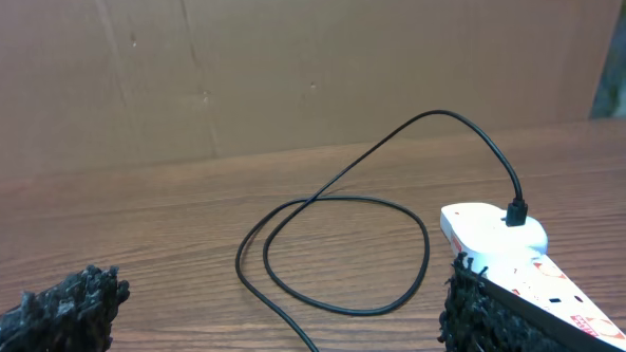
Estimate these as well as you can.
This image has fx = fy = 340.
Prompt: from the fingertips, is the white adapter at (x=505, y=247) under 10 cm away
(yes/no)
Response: no

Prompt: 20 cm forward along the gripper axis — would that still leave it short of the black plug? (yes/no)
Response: no

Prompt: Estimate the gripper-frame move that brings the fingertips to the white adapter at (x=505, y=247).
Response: The fingertips will meet the white adapter at (x=505, y=247) after a gripper-frame move of 17.6 cm right, 10.7 cm down and 15.0 cm forward.

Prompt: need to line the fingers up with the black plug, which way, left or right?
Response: To reach the black plug, the hand has to go right.

